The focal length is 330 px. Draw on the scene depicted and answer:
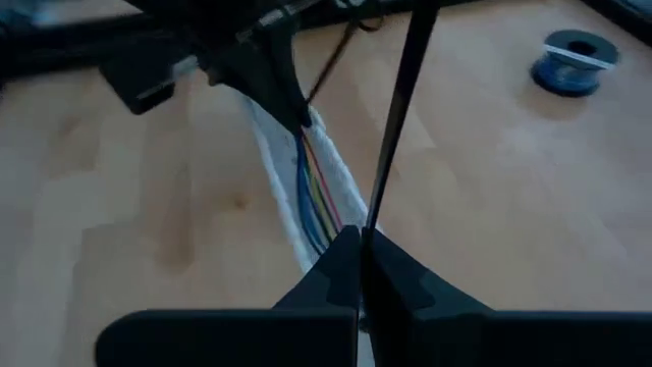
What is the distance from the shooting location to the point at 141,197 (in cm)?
27.4

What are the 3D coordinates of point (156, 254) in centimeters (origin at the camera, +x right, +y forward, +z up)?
(-12.9, 24.5, -5.2)

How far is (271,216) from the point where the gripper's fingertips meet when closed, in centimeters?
16.2

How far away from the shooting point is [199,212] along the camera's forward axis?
26.4 cm

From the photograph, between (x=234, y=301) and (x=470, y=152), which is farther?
(x=470, y=152)

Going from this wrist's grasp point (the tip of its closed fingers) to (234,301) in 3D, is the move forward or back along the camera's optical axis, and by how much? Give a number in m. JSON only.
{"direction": "forward", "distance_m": 0.115}

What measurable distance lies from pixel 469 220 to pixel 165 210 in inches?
9.56

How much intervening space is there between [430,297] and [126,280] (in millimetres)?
242

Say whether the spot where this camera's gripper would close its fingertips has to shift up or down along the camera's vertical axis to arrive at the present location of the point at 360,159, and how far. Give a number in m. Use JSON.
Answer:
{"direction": "up", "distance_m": 0.041}

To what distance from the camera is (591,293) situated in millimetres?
227

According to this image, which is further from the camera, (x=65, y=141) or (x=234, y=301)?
(x=65, y=141)

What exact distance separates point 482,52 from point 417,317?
406 mm

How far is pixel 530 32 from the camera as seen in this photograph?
40.2 cm

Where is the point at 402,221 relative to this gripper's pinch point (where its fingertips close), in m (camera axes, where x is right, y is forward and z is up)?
(0.047, 0.148, -0.010)

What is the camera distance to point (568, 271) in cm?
23.7

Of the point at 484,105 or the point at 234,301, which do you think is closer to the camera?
the point at 234,301

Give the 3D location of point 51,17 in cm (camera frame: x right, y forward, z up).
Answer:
(-37.1, 43.7, 22.3)

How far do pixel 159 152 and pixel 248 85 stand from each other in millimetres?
122

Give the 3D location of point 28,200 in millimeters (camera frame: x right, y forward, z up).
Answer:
(-255, 277, -13)

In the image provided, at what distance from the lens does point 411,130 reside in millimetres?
312

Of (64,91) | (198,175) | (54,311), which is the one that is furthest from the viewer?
(64,91)

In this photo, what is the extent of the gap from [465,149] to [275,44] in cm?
18.8

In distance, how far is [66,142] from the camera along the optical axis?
0.313 m

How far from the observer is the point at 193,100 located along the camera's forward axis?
0.342 metres

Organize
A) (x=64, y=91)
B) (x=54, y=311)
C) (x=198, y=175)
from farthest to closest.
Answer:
(x=64, y=91) → (x=198, y=175) → (x=54, y=311)

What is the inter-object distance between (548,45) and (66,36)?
1.742ft

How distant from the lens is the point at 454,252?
24.3cm
